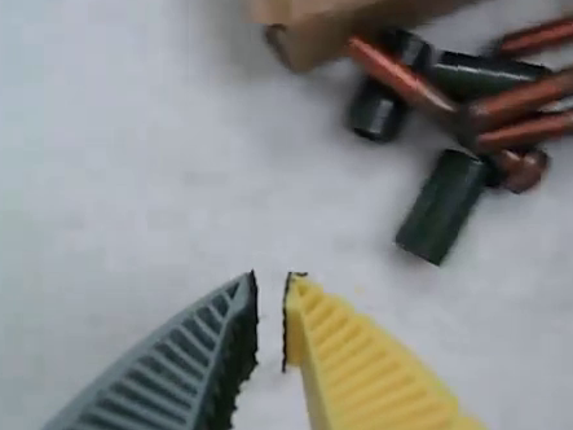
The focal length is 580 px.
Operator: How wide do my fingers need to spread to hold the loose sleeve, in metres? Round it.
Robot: Somewhere near 0.02 meters.
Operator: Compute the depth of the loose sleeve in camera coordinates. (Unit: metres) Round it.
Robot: The camera is 0.21 meters from the loose sleeve.
